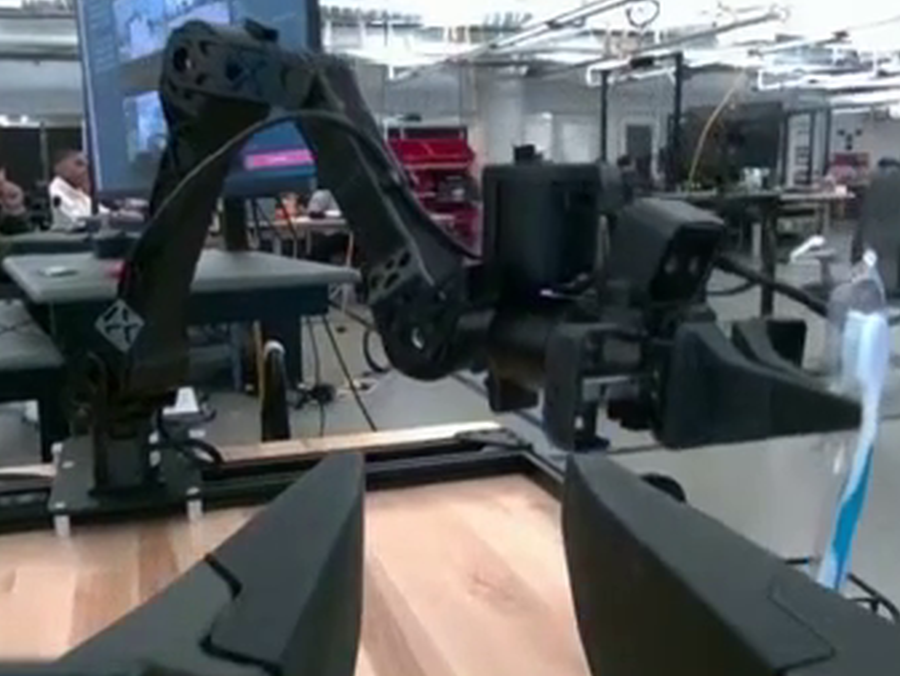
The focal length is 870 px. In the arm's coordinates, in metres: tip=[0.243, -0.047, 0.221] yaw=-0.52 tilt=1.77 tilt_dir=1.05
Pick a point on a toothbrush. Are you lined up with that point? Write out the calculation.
Toothbrush: at (850, 487)
Spot straight below the gripper: below the picture
Offset right in the picture ≈ 0.177 m
Offset up in the picture ≈ 0.234 m
Picture right, in the arm's axes = (cos(yaw), sin(yaw)) = (cos(-0.52), sin(-0.52)) = (0.868, -0.497)
Picture up, in the arm's axes = (-sin(yaw), cos(yaw)) = (0.497, 0.868)
Move = offset right × picture right + offset up × picture up = 0.177 × (0.868, -0.497) + 0.234 × (0.497, 0.868) = (0.270, 0.115) m
Target = tip + move = (0.243, -0.047) + (0.270, 0.115) = (0.513, 0.068) m
Length of the move = √(0.270² + 0.115²) = 0.293 m
Lined up (within 0.02 m)? 0.293 ≥ 0.02, so no
